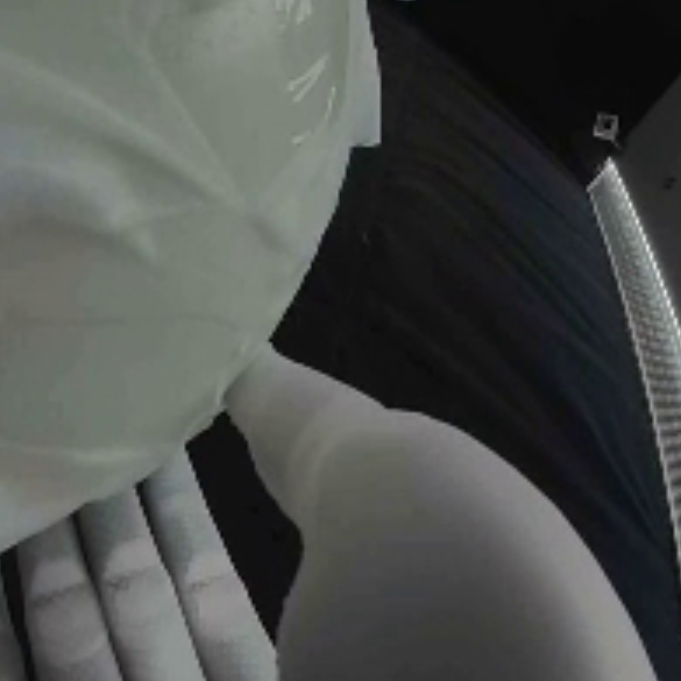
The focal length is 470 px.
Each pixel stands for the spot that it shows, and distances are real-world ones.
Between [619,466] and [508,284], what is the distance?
22.66 inches

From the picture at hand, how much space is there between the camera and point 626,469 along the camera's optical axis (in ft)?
4.34

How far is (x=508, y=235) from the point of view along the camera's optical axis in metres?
1.65

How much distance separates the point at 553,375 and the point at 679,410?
0.68 meters

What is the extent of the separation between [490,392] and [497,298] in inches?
13.24

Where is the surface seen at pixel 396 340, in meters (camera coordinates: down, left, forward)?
(-0.001, -0.124, 1.052)

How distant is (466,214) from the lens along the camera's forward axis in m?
1.55

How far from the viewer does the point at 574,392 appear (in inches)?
53.52

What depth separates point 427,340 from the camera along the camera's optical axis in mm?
1105

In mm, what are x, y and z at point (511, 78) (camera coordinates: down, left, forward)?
(-1246, -979, 2569)

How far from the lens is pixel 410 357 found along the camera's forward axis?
1.04m

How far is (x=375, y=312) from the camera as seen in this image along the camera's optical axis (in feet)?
3.48

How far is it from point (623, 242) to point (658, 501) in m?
1.26

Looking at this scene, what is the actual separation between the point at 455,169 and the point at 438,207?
30.5cm

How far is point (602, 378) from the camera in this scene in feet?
4.99

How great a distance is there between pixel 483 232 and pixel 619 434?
0.70m

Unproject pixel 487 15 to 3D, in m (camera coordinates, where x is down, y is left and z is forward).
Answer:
(-1.473, -0.806, 2.418)

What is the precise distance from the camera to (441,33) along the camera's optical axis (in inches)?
99.94

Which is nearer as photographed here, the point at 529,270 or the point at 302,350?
the point at 302,350

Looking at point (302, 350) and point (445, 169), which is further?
point (445, 169)
